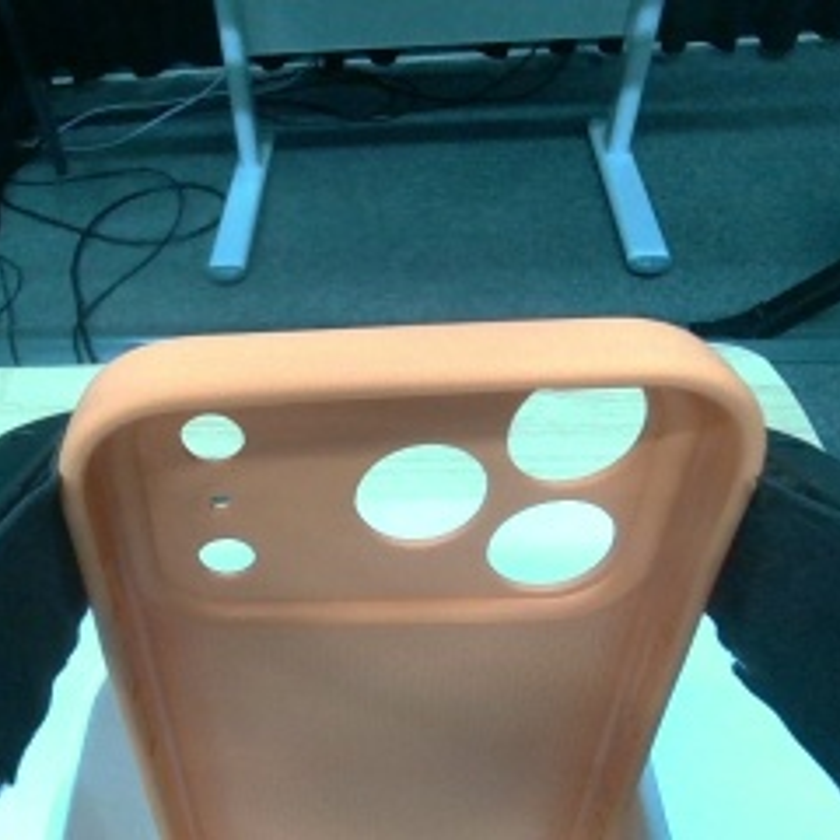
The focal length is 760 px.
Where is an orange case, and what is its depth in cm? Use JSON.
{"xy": [372, 691], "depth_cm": 10.5}
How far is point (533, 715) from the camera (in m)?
0.11
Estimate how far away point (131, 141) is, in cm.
174.5
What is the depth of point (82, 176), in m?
1.67
